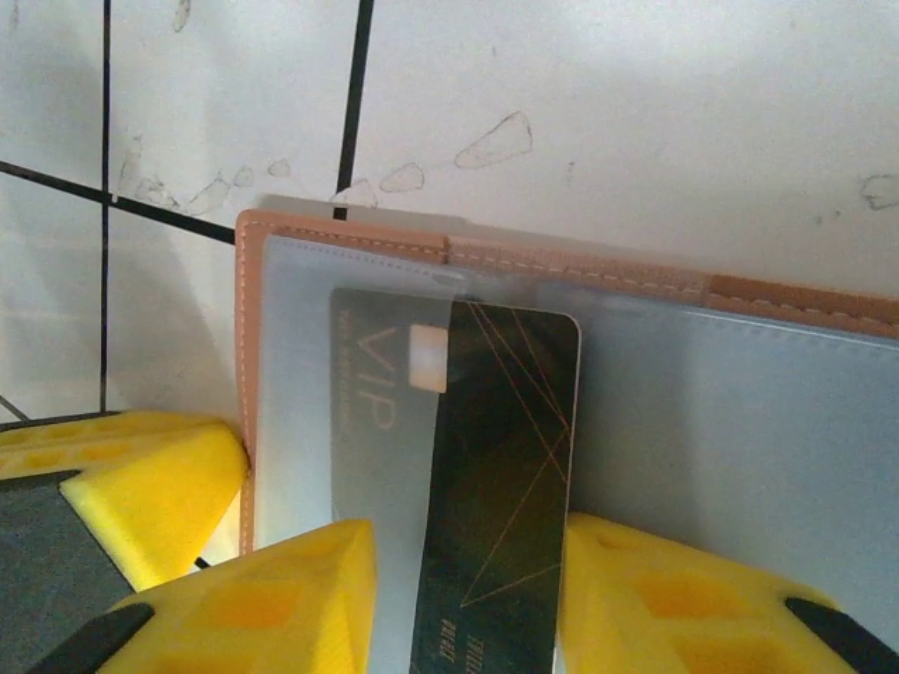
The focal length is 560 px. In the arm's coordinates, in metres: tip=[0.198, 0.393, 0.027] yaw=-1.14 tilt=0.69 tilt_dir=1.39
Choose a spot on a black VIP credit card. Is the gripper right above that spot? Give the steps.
Black VIP credit card: pixel (504, 464)
Going straight down, the gripper lands at: (461, 547)
Gap right in the picture ≈ 0.010 m
Gap up in the picture ≈ 0.016 m
Picture right, in the arm's axes = (cos(yaw), sin(yaw)) = (cos(-1.14), sin(-1.14)) = (0.418, -0.909)
Picture up, in the arm's axes = (-sin(yaw), cos(yaw)) = (0.909, 0.418)
Move = gap right × picture right + gap up × picture up = 0.010 × (0.418, -0.909) + 0.016 × (0.909, 0.418) = (0.019, -0.002) m
Goal = tip + move = (0.198, 0.393) + (0.019, -0.002) = (0.217, 0.391) m
Length of the move = √(0.019² + (-0.002)²) = 0.019 m
Lined up (within 0.02 m)? 0.019 < 0.02, so yes
